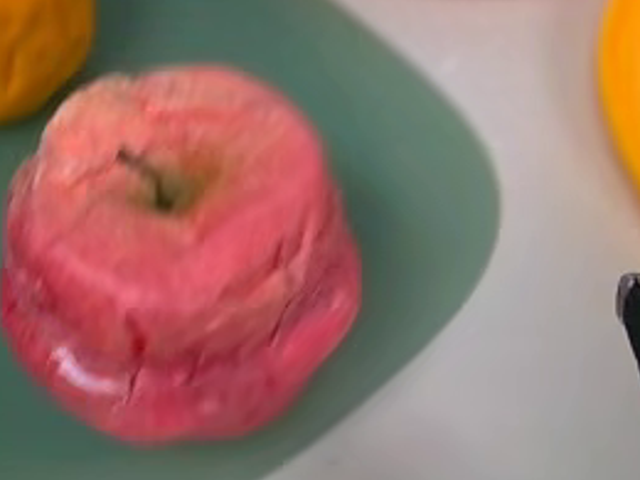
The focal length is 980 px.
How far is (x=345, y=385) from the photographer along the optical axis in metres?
0.230

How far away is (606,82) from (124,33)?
145mm

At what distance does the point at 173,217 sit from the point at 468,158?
121mm

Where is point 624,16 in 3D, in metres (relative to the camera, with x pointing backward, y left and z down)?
(-0.303, -0.089, -0.067)

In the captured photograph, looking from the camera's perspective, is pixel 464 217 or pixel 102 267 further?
pixel 464 217

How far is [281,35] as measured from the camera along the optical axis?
0.307 metres

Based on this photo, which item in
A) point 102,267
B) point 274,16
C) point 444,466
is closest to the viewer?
point 102,267

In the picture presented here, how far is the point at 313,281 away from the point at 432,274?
0.067 metres

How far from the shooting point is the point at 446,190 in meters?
0.270

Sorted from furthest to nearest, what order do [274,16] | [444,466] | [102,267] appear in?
[274,16] > [444,466] > [102,267]

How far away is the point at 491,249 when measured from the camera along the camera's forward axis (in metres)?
0.258

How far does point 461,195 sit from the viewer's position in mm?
269

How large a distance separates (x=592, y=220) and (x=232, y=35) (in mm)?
122

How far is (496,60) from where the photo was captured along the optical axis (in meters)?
0.303

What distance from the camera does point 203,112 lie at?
0.637ft

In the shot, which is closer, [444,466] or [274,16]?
[444,466]

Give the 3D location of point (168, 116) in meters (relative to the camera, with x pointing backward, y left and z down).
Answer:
(-0.193, 0.030, -0.025)

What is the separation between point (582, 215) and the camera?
0.268 m

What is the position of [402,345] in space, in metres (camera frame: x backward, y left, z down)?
(-0.238, -0.019, 0.026)

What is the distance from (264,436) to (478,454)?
0.048 m

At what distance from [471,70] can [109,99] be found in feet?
0.457

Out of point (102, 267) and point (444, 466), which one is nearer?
point (102, 267)

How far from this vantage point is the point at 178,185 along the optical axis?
0.608 ft
